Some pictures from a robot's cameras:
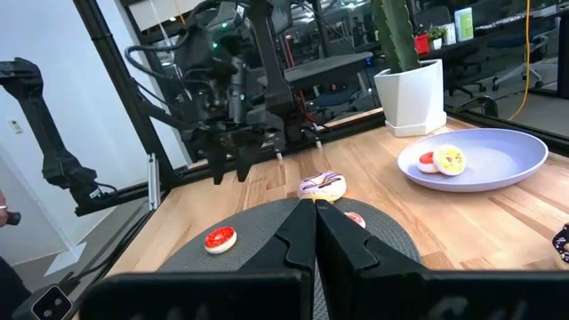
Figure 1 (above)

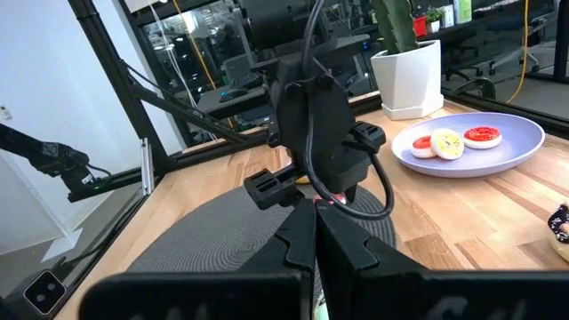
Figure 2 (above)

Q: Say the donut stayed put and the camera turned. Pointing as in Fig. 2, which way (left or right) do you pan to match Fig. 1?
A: right
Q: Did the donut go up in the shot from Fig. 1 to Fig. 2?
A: yes
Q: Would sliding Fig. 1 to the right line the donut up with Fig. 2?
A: yes
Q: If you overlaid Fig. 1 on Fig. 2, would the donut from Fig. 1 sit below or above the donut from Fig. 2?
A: below
